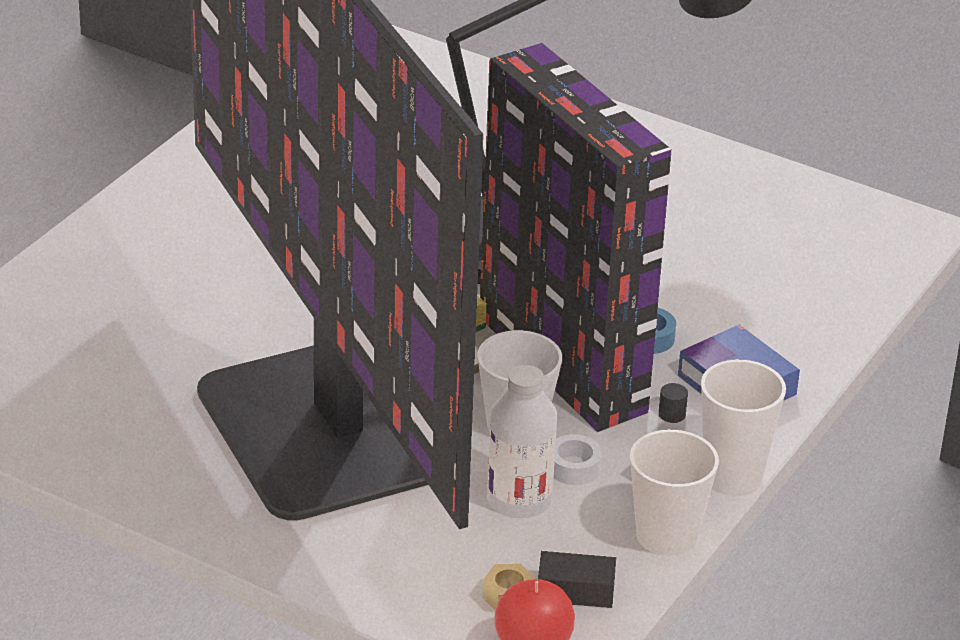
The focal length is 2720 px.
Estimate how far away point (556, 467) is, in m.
2.410
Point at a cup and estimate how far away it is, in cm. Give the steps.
Position in the image: (671, 489)
Edge pixels: (674, 430), (674, 554)
Size in the image = 554 - 430 = 124 px
Real size ≈ 10.7 cm
Depth = focal length · real size / size in the image = 2720 · 10.7 / 124 = 234.7 cm
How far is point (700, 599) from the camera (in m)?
3.637
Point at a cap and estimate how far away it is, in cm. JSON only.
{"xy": [673, 403], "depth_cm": 247.4}
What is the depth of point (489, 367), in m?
2.458
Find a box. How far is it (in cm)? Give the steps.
Position in the image: (580, 576)
Edge pixels: (538, 576), (613, 582)
Size in the image = √((613 - 538)² + (582 - 576)²) = 75 px
Real size ≈ 6.4 cm
Depth = focal length · real size / size in the image = 2720 · 6.4 / 75 = 232.1 cm
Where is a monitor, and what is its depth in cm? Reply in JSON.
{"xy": [352, 246], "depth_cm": 224.6}
